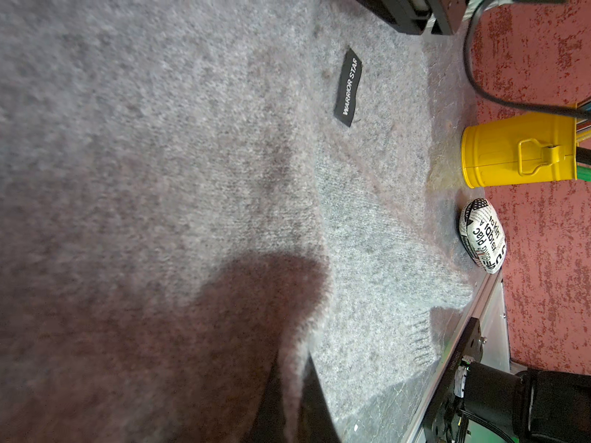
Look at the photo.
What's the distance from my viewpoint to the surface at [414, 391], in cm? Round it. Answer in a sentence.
The estimated depth of the surface at [414, 391] from the camera is 27 centimetres.
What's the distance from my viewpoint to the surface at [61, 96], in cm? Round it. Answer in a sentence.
The estimated depth of the surface at [61, 96] from the camera is 7 centimetres.
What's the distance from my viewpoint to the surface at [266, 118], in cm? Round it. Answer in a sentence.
The estimated depth of the surface at [266, 118] from the camera is 11 centimetres.
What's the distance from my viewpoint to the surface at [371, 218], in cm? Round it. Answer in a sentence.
The estimated depth of the surface at [371, 218] from the camera is 15 centimetres.
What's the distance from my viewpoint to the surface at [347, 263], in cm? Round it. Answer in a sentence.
The estimated depth of the surface at [347, 263] from the camera is 15 centimetres.
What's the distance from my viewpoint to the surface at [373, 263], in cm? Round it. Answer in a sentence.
The estimated depth of the surface at [373, 263] from the camera is 16 centimetres.
